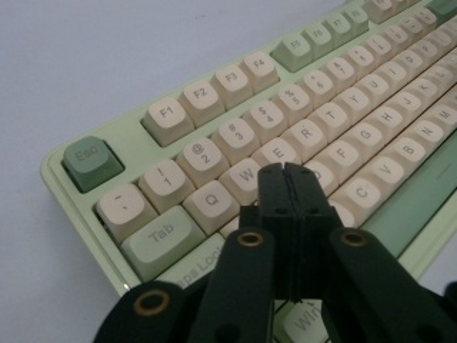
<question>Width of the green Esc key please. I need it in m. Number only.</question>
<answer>0.018</answer>
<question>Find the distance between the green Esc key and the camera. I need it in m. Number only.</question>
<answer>0.124</answer>
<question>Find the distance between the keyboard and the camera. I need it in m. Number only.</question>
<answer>0.170</answer>
